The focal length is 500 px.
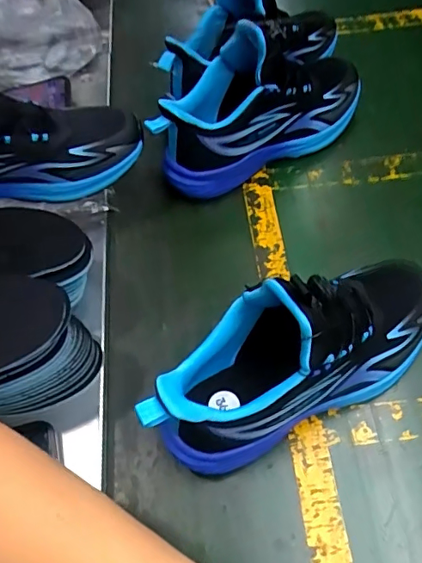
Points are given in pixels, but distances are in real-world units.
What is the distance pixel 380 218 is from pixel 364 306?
0.572ft

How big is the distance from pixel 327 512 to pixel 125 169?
0.38 m

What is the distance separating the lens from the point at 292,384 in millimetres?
363

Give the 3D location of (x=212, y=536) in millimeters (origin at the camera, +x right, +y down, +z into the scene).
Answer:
(1, 208, 415)

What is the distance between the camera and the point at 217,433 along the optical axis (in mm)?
375

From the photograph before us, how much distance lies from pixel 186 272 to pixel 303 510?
0.844 ft

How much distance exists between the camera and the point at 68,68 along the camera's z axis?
727 millimetres

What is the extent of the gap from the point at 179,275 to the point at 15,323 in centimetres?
17.6

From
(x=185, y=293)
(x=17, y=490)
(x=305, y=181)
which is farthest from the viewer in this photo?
(x=305, y=181)

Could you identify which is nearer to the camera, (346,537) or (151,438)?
(346,537)

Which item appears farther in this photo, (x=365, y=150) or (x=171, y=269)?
(x=365, y=150)

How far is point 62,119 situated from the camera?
0.50 meters

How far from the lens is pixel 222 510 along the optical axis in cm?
42.3

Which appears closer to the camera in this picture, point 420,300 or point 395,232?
point 420,300

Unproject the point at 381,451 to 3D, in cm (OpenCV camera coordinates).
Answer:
(14.7, 14.6, 43.8)

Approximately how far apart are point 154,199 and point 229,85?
0.526ft

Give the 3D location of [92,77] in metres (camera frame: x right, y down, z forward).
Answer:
(-0.174, -0.300, 0.735)

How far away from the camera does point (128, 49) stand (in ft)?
2.67

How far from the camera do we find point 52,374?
0.44 meters

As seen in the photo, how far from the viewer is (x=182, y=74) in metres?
0.60

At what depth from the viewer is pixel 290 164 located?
2.051 ft

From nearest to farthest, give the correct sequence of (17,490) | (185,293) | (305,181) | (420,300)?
(17,490) → (420,300) → (185,293) → (305,181)

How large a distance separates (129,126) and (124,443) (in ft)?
1.03
